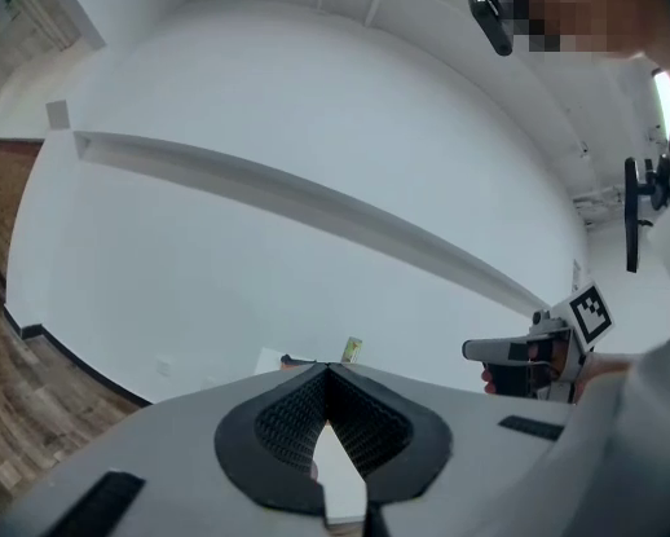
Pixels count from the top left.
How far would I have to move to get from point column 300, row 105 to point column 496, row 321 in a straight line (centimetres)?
The straight-line distance between point column 300, row 105 and point column 496, row 321 is 194.2 centimetres.
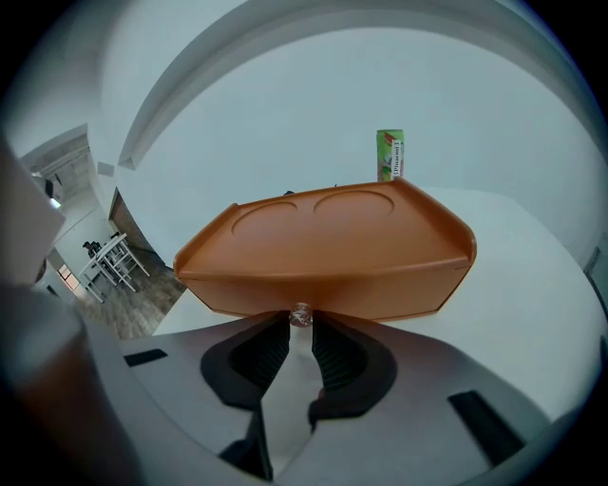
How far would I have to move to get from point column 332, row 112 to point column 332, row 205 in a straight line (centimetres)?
The straight-line distance between point column 332, row 112 and point column 332, row 205 is 49.9 centimetres.
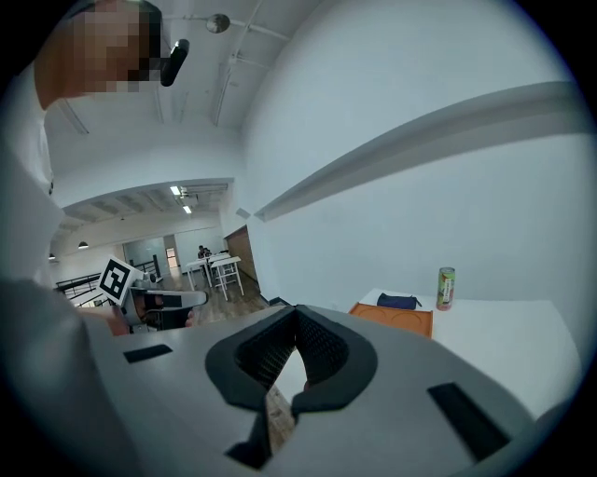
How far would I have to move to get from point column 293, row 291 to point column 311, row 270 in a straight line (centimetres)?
The straight-line distance between point column 293, row 291 and point column 311, row 270 is 57.2 centimetres.
